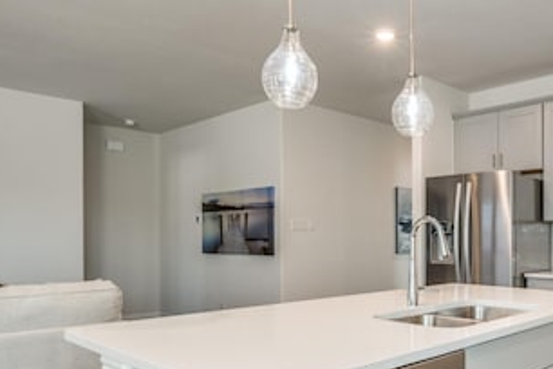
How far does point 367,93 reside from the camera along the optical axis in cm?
499

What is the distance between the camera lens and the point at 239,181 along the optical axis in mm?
5900

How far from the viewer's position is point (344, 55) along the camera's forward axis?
4.00m

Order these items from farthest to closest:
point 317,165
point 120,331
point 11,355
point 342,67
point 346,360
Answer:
1. point 317,165
2. point 342,67
3. point 11,355
4. point 120,331
5. point 346,360

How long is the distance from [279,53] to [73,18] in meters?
2.23

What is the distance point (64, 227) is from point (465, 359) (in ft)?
16.5

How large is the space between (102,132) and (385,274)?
13.0 feet

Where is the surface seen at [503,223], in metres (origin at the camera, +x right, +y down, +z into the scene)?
(1.78, 0.30, 3.68)

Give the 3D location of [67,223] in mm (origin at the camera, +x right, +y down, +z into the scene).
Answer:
(-2015, 436, 5743)

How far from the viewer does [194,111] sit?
6.21 metres

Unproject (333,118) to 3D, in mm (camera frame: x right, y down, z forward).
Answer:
(669, -710, 5669)

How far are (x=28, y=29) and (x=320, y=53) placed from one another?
1.96 meters

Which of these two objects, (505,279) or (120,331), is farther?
(505,279)

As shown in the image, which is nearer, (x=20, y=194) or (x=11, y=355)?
(x=11, y=355)

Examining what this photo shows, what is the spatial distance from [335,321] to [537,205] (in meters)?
2.89

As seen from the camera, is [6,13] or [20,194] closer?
[6,13]

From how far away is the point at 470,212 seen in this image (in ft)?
12.8

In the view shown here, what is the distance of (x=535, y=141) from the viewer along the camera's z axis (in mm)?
3994

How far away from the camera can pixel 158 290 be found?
7262 millimetres

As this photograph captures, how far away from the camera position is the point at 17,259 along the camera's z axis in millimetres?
5467

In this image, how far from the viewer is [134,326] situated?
1.78 metres

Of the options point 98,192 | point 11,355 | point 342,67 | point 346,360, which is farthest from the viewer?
point 98,192

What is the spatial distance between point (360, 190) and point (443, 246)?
3.79m
